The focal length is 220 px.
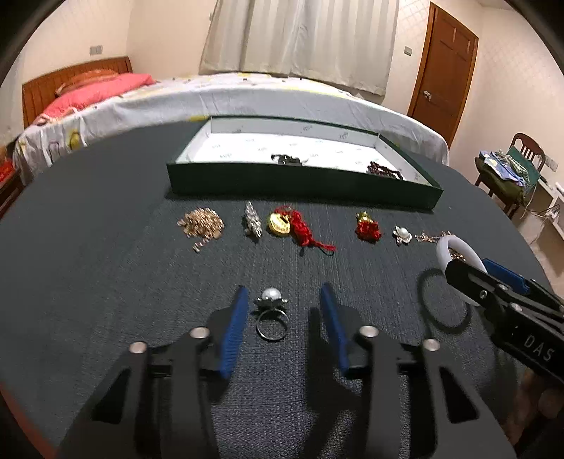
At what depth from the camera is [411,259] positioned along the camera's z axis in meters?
0.171

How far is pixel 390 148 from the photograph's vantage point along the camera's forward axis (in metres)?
0.337

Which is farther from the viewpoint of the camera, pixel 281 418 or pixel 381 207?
pixel 381 207

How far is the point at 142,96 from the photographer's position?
45.6 centimetres

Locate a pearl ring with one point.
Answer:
[271,313]

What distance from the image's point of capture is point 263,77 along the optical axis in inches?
47.67

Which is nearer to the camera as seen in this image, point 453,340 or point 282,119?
point 453,340

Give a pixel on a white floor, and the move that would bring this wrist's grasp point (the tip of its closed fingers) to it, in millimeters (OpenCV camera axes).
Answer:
(322, 154), offset (58, -161, 179)

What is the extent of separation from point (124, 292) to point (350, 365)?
0.464 feet

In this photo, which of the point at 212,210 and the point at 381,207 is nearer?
the point at 212,210

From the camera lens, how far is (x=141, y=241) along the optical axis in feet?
0.486

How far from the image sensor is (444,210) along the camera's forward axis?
0.257m

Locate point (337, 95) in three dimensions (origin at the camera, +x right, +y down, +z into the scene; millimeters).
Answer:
(152, -405, 506)

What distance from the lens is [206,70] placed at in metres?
1.366

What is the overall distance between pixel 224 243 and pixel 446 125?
275.3 cm

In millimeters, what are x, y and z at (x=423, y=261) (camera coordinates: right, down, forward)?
(131, 23, 172)

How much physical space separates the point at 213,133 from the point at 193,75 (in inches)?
70.19

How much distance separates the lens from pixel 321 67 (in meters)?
1.379
